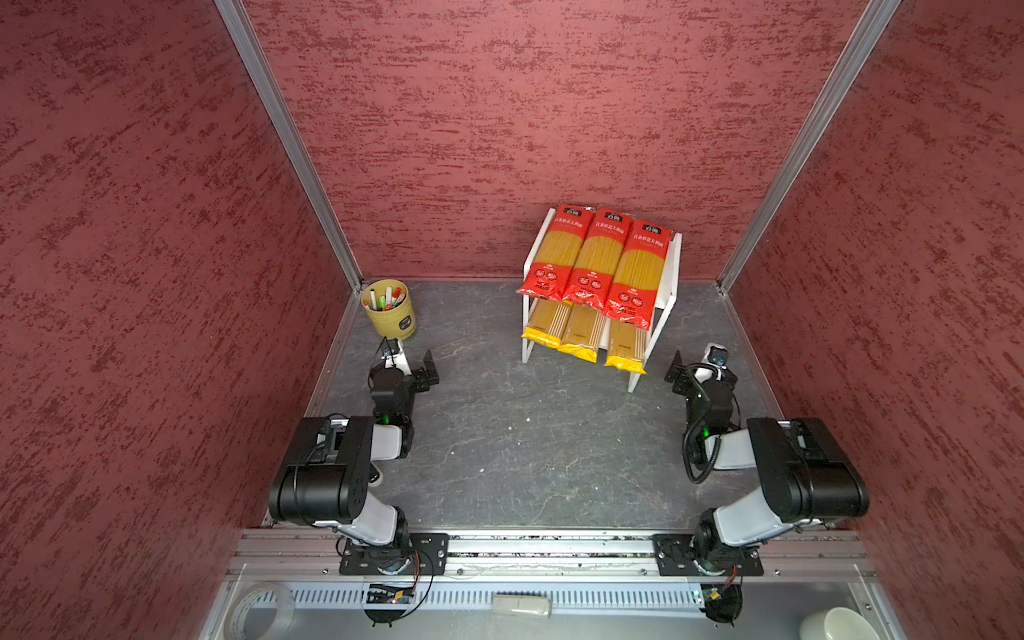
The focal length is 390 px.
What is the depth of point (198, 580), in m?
0.667
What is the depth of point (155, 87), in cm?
58.5
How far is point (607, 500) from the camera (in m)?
0.825
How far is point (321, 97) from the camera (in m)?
0.847
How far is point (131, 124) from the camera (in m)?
0.549
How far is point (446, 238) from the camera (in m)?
1.143
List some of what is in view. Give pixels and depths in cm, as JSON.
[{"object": "yellow pen holder cup", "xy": [388, 304], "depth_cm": 102.8}]
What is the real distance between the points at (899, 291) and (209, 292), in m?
1.235
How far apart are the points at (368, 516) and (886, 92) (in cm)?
115.9
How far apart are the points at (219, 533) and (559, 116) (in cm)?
107.5
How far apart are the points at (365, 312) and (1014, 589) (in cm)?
123.2
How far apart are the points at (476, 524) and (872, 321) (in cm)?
87.8
